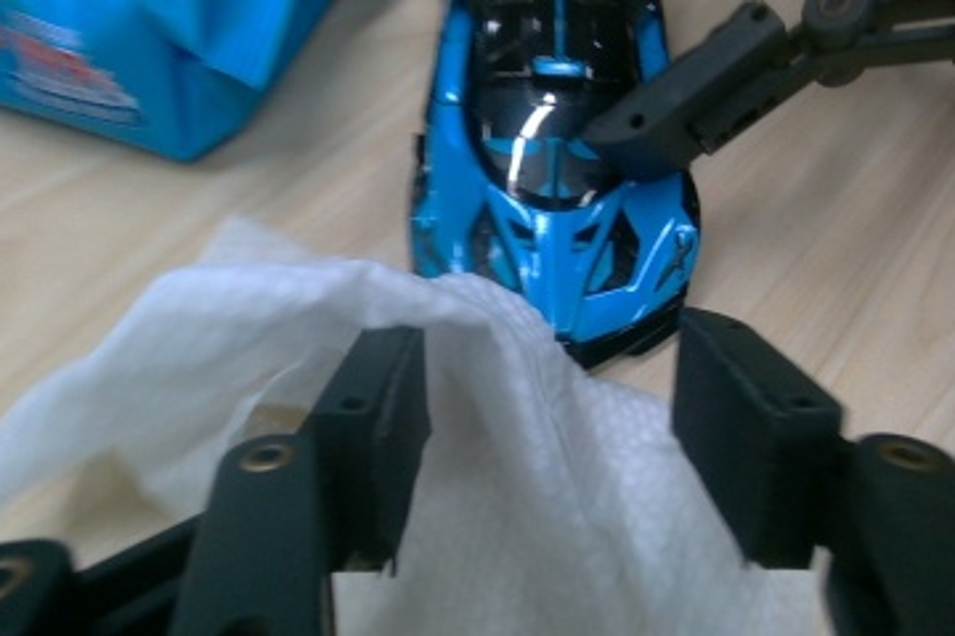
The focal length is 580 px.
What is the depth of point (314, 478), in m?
0.06
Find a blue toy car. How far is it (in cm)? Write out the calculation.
Pixel: (531, 218)
Edge pixels: (415, 182), (691, 182)
Apparent span = 691 - 415 = 276 px
True span ≈ 6.3 cm
Depth = focal length × true span / apparent span = 580 × 6.3 / 276 = 13.2 cm
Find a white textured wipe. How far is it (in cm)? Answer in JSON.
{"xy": [569, 541], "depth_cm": 8.5}
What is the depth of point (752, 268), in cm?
15.4
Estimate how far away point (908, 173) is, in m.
0.17
